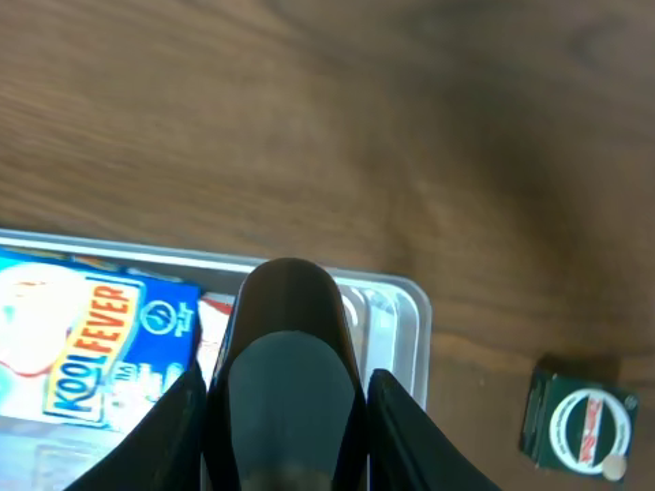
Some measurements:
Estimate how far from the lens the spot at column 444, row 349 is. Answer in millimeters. Maybe 326 mm.
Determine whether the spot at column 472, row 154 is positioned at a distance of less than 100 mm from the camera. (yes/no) no
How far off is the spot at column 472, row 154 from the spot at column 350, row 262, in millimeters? That's roughly 120 mm.
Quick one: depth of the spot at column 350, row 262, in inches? Maybe 13 in.
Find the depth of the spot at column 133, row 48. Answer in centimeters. I'd say 30 cm.
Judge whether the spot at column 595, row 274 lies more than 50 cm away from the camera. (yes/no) no
